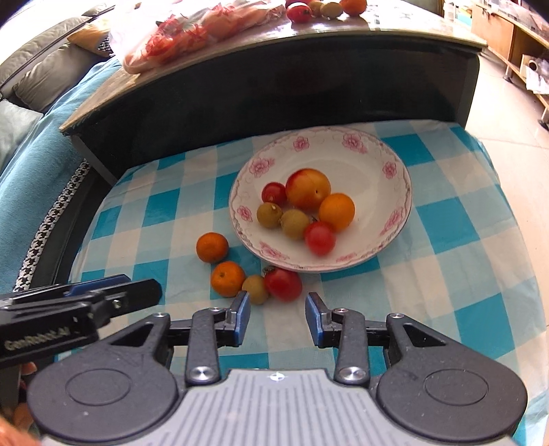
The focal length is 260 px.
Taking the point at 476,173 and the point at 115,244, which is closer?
the point at 476,173

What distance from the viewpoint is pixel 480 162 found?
22.8 cm

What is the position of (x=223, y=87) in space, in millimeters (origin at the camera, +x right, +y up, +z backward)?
(-67, 188, -273)

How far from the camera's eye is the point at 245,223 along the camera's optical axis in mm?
250

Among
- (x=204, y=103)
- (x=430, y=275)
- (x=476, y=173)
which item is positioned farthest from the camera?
(x=204, y=103)

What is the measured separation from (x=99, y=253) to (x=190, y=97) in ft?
0.84

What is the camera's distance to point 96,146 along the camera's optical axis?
0.35m

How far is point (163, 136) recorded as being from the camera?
346 millimetres

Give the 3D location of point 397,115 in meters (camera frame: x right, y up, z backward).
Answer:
(0.164, 0.168, -0.291)

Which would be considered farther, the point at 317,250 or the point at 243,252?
the point at 243,252

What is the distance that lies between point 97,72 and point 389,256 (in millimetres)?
920

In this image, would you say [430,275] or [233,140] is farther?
[233,140]

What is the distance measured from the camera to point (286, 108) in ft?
0.99

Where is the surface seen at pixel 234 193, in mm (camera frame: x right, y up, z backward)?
(-45, 48, -265)

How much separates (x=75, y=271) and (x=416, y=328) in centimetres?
45.0

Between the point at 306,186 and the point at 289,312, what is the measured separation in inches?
4.56

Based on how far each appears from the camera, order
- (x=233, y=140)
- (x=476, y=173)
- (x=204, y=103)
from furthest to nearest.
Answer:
1. (x=233, y=140)
2. (x=204, y=103)
3. (x=476, y=173)

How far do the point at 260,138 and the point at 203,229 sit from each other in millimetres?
153

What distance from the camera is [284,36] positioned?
0.666 ft

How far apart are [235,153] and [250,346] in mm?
256

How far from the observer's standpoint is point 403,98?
0.27 meters

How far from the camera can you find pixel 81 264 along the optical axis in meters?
0.31

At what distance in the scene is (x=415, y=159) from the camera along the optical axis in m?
0.26
